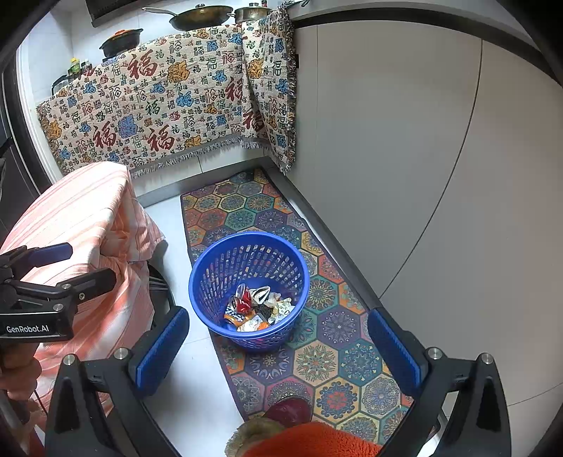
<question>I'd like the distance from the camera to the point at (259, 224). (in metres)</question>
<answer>About 0.862 metres.</answer>
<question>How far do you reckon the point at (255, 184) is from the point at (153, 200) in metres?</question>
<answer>It's about 0.545 metres.</answer>
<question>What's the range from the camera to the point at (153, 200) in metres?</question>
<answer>The point at (153, 200) sits about 0.979 metres away.</answer>
